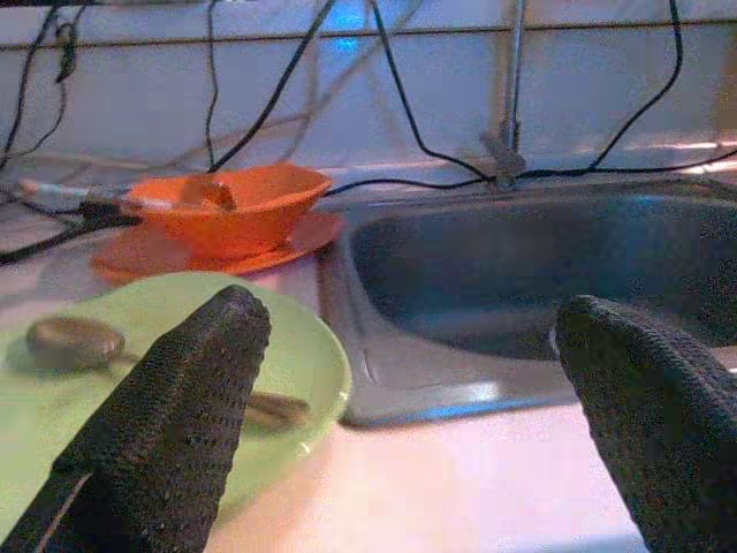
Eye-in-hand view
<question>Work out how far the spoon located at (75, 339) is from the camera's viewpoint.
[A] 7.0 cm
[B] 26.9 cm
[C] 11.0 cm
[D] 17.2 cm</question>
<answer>[B] 26.9 cm</answer>
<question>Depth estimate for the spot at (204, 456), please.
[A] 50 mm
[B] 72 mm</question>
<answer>[B] 72 mm</answer>
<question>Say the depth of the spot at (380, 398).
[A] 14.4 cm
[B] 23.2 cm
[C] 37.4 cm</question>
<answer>[B] 23.2 cm</answer>
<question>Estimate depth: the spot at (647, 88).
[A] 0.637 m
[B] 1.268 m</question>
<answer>[A] 0.637 m</answer>
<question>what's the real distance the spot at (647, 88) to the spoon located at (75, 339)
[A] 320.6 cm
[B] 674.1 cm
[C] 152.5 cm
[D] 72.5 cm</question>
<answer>[D] 72.5 cm</answer>
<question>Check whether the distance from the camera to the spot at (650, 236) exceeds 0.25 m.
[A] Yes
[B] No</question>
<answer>[A] Yes</answer>
